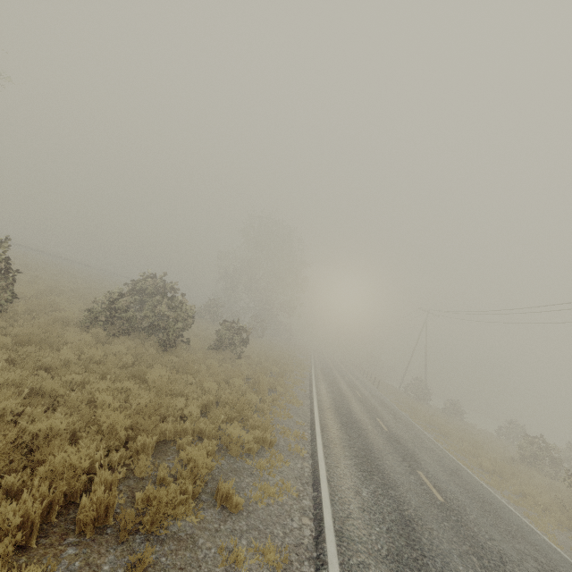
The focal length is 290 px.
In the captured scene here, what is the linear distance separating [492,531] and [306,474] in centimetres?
516

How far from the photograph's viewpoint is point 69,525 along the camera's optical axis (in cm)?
387

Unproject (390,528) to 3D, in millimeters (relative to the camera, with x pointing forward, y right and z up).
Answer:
(5977, 2176, -5071)

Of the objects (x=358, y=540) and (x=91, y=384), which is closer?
(x=358, y=540)

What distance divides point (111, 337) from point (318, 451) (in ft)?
31.9

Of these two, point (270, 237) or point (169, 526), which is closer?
point (169, 526)

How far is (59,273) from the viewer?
25.4 m

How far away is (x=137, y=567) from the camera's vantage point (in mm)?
3551

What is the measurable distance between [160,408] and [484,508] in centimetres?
1039

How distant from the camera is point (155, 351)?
41.2 ft

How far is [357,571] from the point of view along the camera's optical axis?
4.57 meters

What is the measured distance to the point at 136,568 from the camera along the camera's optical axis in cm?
342

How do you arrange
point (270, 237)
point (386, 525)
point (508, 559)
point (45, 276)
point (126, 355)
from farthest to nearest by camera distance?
point (270, 237)
point (45, 276)
point (126, 355)
point (508, 559)
point (386, 525)

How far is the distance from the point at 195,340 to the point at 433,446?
14423 millimetres

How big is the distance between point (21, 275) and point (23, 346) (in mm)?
12613

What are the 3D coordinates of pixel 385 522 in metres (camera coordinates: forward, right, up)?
(6.15, 2.14, -5.08)

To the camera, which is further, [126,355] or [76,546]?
[126,355]

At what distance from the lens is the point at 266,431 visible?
862cm

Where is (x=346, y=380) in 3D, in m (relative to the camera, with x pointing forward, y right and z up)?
(27.69, 5.84, -9.13)

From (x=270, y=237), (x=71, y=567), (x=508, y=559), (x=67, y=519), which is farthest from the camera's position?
(x=270, y=237)

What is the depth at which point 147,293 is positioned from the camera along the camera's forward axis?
15695mm

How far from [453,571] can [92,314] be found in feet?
47.2
